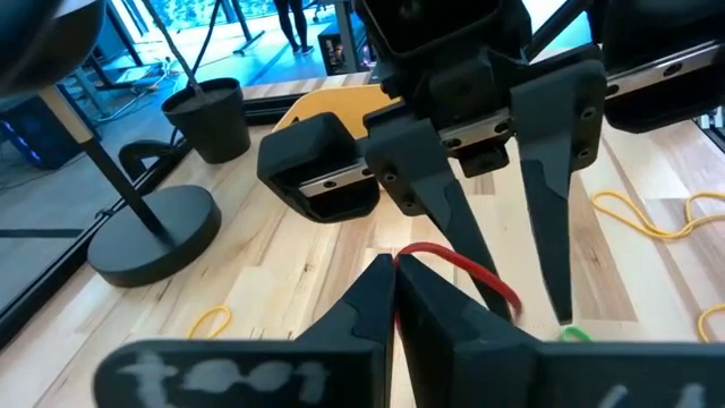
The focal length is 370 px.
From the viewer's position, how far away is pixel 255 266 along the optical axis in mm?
392

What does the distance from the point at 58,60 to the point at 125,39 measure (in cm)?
482.7

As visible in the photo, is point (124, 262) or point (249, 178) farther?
point (249, 178)

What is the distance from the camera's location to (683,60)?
0.425ft

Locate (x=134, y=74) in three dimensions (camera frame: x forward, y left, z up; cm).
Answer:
(402.9, 256.0, 148.3)

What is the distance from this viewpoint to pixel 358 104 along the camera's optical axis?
511mm

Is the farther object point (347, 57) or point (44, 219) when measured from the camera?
point (44, 219)

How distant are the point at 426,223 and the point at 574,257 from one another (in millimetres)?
142

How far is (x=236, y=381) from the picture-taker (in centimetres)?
3.6

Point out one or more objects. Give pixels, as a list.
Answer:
- red rubber band [460,264]

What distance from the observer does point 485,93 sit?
14.5 cm

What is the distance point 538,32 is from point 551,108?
45.1cm

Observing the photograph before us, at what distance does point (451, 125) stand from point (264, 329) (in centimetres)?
25.7

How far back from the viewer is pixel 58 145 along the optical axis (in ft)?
9.340

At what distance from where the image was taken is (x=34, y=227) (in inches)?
88.40

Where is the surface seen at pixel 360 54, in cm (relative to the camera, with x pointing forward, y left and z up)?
(206.6, 2.4, 86.3)

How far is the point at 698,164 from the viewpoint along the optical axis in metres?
0.380

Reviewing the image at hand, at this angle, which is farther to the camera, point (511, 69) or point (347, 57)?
point (347, 57)
